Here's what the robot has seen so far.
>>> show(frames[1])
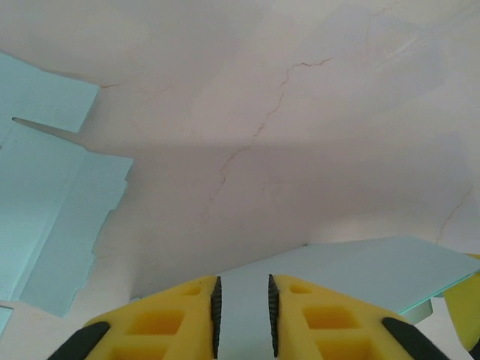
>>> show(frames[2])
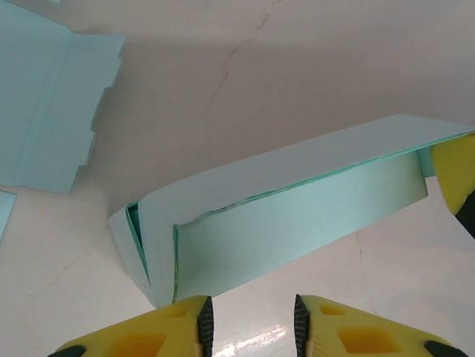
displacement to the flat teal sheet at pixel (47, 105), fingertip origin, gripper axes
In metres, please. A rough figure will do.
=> Left by 0.12 m, up by 0.04 m, forward by 0.12 m.
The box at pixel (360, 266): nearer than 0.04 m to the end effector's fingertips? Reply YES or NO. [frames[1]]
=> NO.
